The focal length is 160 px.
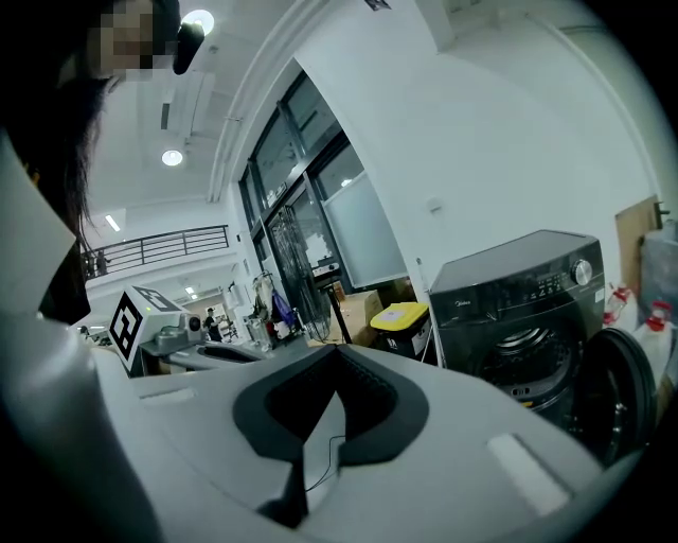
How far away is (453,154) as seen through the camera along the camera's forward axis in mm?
808

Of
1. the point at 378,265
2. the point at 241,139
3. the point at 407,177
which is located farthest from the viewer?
the point at 241,139

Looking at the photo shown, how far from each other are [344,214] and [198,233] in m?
4.431

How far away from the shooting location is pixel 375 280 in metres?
1.874

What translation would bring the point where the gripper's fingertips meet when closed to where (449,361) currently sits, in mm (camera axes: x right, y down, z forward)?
(430, 297, 366)

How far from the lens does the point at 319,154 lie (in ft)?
6.079

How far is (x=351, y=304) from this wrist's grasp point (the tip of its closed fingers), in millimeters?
1512

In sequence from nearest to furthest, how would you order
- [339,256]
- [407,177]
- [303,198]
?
1. [407,177]
2. [339,256]
3. [303,198]

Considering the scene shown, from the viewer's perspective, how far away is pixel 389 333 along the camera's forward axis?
1081mm

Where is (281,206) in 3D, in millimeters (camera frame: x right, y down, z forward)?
(-1000, -1112, 2748)

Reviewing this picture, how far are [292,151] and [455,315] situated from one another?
122.58 inches

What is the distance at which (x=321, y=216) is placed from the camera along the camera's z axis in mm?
2103

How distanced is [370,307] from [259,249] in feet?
11.055

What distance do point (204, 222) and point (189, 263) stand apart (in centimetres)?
132.4

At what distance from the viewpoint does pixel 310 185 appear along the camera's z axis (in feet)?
6.910

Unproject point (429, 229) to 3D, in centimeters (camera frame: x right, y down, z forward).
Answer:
(68.8, -27.6, 106.7)

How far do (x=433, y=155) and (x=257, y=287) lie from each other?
3.633 m

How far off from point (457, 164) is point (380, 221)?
0.917 m

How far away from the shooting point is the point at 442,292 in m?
0.462

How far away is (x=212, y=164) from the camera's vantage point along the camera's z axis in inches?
133.14

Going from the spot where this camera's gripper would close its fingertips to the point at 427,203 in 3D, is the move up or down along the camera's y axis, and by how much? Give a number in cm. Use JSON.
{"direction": "up", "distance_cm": 51.8}

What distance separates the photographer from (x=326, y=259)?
932mm

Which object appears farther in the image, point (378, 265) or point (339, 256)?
point (339, 256)

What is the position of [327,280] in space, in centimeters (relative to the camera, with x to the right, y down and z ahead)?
(-4.6, 7.6, 90.3)

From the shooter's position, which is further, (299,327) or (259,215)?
(259,215)

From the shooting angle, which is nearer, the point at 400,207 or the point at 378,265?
the point at 400,207

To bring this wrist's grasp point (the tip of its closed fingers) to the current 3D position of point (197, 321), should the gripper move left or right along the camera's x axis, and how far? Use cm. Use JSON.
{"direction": "left", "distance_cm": 16.7}
